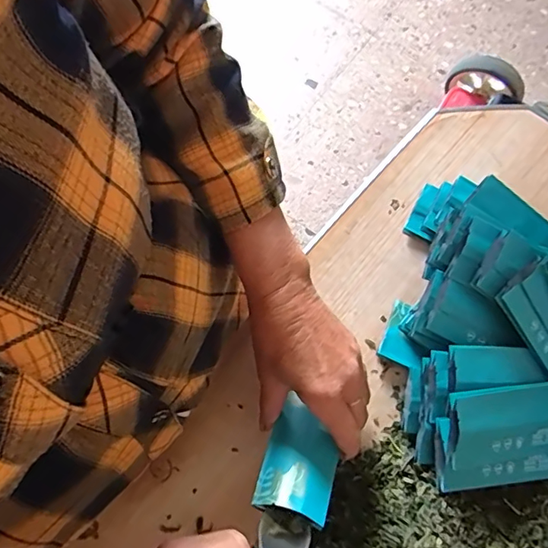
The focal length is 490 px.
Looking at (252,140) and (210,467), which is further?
(210,467)

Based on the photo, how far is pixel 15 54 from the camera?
0.15 meters

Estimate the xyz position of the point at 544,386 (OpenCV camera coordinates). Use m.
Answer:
(0.212, 0.088, 0.388)

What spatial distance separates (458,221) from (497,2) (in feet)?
4.50

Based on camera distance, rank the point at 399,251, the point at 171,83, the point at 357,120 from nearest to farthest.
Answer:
the point at 171,83 → the point at 399,251 → the point at 357,120

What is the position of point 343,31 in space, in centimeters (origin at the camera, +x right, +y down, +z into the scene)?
(20.3, -71.3, 144.7)

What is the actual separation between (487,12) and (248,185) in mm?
1433

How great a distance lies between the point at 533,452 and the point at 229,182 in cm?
31.2

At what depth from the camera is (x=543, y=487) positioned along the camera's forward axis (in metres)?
0.40

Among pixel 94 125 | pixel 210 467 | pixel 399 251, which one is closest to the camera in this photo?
pixel 94 125

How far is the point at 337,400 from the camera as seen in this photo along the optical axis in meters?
0.34

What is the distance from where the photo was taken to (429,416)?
0.39 metres

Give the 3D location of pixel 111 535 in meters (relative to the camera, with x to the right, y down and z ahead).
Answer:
(-0.134, 0.216, 0.408)

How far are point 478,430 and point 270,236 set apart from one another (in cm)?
20.8

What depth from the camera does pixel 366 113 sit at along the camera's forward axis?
53.27 inches

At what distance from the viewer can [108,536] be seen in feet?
1.34

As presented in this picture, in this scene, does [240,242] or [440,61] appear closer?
[240,242]

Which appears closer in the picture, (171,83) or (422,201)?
(171,83)

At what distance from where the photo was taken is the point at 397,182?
1.623ft

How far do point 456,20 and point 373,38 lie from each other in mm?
244

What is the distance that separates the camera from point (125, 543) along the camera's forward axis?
405 mm

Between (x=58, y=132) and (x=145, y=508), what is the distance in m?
0.35

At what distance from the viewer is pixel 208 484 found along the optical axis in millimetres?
417
